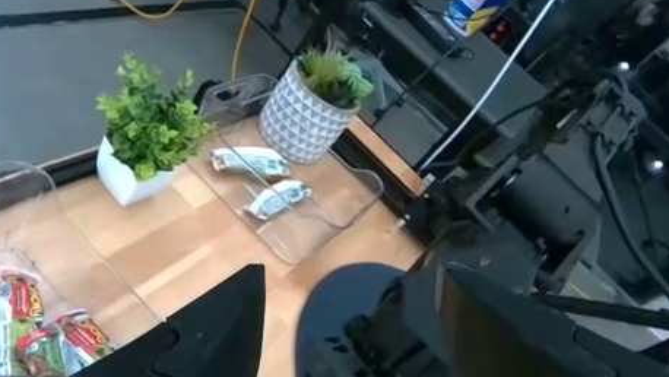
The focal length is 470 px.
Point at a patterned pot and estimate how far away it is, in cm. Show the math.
Pixel: (304, 123)
Edges: (272, 94), (332, 143)
Apparent size = sqrt((332 - 272)^2 + (143 - 94)^2) = 77 px
Real size ≈ 12.7 cm
Depth = focal length * real size / apparent size = 470 * 12.7 / 77 = 77.5 cm
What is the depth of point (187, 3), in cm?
271.7
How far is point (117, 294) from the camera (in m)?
0.493
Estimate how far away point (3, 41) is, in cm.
179.4
